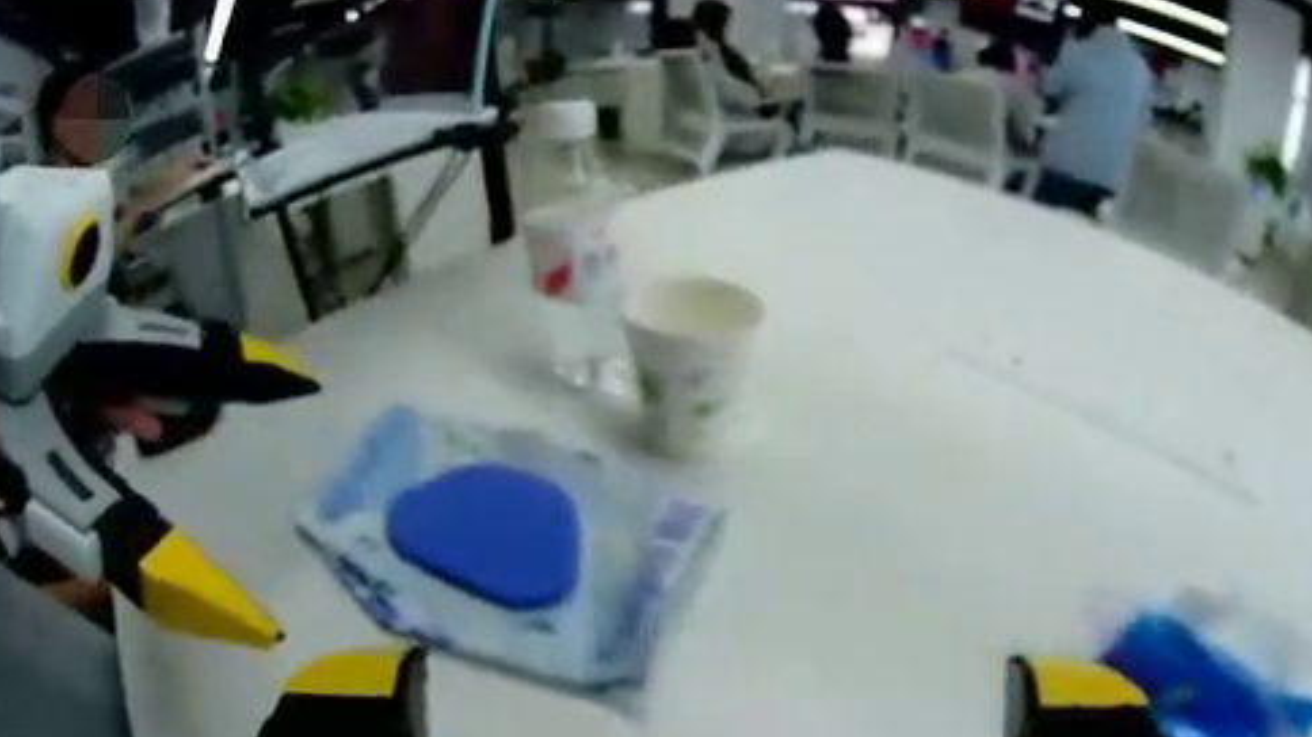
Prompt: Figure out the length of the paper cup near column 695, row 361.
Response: 9.7 centimeters

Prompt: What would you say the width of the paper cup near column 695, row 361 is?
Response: 5.6 centimeters

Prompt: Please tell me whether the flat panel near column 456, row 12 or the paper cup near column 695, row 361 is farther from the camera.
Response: the flat panel

